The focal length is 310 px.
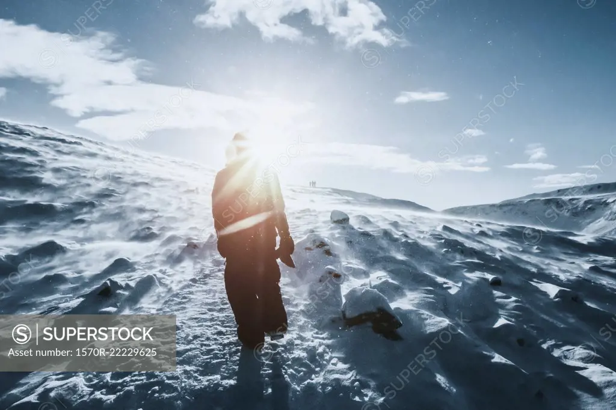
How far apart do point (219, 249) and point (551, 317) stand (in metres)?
4.77

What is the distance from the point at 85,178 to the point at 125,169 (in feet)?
10.2

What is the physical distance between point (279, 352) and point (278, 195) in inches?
72.5

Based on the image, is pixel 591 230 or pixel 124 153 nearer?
pixel 591 230

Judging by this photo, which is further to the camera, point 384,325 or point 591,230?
point 591,230

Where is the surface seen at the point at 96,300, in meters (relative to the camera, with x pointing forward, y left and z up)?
(4.41, 2.99, -1.35)

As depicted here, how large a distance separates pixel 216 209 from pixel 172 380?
1.80 metres

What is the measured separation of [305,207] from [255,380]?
311 inches

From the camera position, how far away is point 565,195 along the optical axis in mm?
21359

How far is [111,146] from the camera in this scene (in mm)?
20078

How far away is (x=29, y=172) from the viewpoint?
31.2 feet

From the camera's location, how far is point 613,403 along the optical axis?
302 centimetres

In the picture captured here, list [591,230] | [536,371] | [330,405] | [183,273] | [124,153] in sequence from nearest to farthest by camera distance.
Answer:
[330,405] → [536,371] → [183,273] → [591,230] → [124,153]

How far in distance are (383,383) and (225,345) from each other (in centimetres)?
177

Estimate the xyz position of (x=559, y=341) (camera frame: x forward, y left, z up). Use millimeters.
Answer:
(3990, -3209, -1748)

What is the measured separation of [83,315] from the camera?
13.4ft

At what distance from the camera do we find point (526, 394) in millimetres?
3166

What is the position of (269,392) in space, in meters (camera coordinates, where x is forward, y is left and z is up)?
(2.94, 0.36, -1.76)

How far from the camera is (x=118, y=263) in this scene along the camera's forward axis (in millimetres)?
5582

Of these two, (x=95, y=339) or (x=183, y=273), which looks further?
(x=183, y=273)

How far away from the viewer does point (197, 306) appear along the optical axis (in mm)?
4480

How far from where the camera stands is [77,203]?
27.2ft

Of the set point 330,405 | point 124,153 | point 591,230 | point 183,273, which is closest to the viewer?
point 330,405
